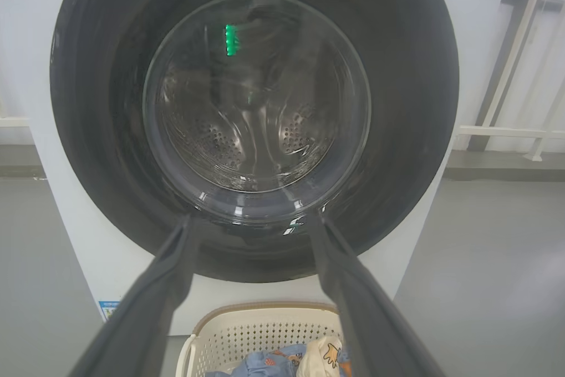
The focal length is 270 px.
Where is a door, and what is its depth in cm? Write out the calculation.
Pixel: (407, 116)
Edge pixels: (57, 130), (452, 130)
Apparent size = 452 - 57 = 395 px
Actual size ≈ 48.5 cm
Distance from the camera = focal length × actual size / apparent size = 270 × 48.5 / 395 = 33.2 cm
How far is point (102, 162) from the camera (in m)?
0.350
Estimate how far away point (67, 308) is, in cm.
63.6
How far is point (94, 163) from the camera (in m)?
0.345
